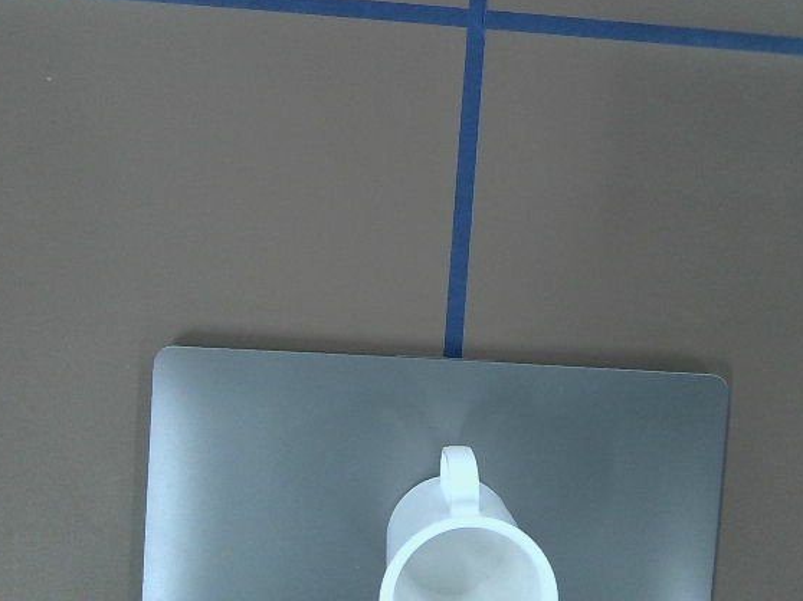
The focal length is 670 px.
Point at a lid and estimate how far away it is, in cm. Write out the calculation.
Location: (265, 473)
Endpoints: (150, 473), (719, 498)
Apparent size = sqrt((719 - 150)^2 + (498 - 473)^2) = 570 px
Actual size: about 30.4 cm
Depth = focal length * actual size / apparent size = 670 * 30.4 / 570 = 35.7 cm
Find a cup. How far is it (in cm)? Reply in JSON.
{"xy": [471, 567], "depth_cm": 33.8}
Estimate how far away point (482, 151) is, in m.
0.361
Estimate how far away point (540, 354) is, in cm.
36.7
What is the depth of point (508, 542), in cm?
30.9
